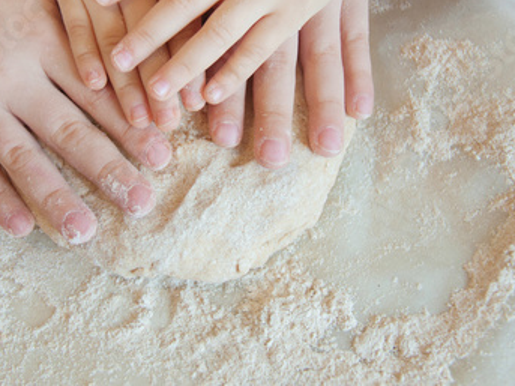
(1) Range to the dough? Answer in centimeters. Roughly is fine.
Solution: 42 cm.
